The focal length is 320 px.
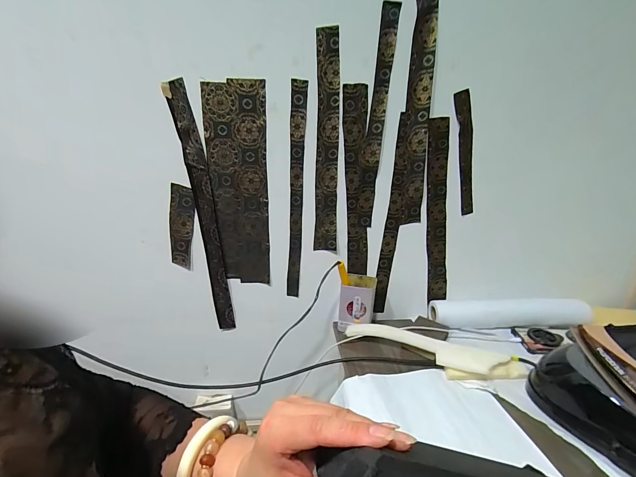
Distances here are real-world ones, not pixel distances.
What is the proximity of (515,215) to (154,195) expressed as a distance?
0.780 meters

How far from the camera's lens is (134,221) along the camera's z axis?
2.182ft

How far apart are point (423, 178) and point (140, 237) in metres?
0.601

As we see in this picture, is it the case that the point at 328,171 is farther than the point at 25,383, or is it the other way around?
the point at 328,171

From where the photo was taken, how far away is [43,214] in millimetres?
681

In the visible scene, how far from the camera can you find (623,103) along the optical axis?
1.910 feet

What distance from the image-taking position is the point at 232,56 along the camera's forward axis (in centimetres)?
68.1

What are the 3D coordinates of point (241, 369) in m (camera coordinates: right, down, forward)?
(-0.186, 0.317, 0.769)

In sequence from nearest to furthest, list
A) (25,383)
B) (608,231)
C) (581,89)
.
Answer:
(25,383), (581,89), (608,231)

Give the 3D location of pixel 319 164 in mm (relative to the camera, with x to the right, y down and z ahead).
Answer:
(3, -146, 631)

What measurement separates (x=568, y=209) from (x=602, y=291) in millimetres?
243

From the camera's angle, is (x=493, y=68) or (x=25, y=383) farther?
(x=493, y=68)

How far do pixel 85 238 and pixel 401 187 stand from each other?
0.682m

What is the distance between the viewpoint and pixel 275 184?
73.8cm

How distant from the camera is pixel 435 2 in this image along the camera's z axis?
0.536 meters

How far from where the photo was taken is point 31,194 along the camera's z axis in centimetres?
67.0

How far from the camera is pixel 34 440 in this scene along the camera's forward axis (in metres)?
0.185

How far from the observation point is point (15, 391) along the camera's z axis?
7.69 inches

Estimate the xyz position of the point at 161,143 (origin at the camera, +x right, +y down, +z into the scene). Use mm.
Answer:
(-303, -184, 615)

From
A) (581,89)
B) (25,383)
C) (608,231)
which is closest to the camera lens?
(25,383)

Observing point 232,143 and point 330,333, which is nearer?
point 232,143

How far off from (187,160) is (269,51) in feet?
0.856

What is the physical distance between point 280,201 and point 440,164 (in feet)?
1.199
